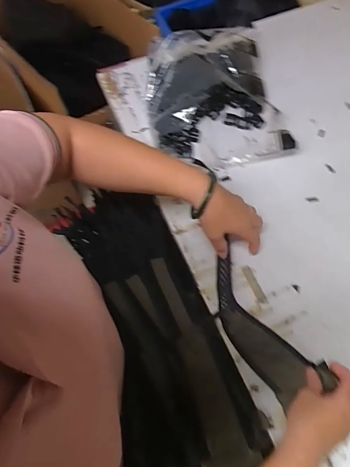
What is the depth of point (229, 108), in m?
0.643
